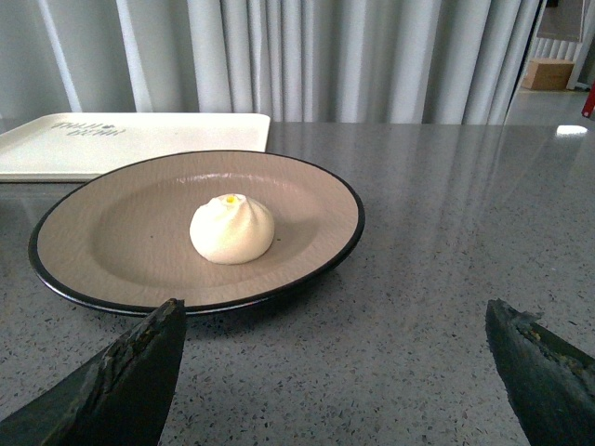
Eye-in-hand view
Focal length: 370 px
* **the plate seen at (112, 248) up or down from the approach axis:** Down.
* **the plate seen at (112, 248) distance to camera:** 254 millimeters.
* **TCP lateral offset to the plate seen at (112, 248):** 136 millimeters to the left.
